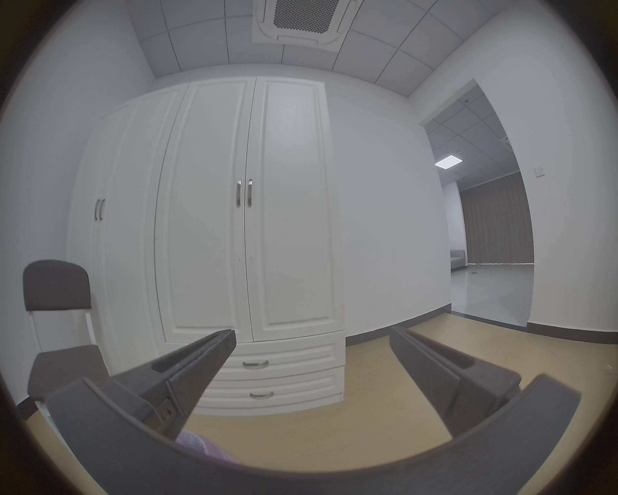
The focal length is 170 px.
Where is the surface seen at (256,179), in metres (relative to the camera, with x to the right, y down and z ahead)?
(-0.216, -0.279, 0.638)

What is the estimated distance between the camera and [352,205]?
133.8cm

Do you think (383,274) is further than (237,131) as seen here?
Yes

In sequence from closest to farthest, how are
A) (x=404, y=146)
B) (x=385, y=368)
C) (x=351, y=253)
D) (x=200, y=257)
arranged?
1. (x=200, y=257)
2. (x=385, y=368)
3. (x=351, y=253)
4. (x=404, y=146)

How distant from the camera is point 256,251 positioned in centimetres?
62.9

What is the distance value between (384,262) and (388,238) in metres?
0.215

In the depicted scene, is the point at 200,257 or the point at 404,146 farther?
the point at 404,146

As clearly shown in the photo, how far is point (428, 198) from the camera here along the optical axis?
1568mm

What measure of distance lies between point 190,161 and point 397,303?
71.14 inches

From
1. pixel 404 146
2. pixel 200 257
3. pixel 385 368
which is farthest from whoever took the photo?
pixel 404 146

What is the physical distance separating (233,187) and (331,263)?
20.08 inches

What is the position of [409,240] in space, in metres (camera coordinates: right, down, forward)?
(0.968, -0.073, 1.464)

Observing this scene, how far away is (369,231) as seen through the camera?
4.474 ft

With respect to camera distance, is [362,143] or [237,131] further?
[362,143]

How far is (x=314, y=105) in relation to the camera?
711 mm

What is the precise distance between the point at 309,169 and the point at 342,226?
0.694 meters

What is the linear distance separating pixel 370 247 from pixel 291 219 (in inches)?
36.24

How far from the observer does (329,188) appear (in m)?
0.703

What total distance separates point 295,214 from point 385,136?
1.569 meters

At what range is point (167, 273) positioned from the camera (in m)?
0.542

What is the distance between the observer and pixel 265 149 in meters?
0.651

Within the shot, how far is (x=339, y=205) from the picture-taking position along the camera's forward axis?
1.310 meters

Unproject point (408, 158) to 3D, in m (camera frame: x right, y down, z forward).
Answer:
(1.098, -0.981, 1.532)
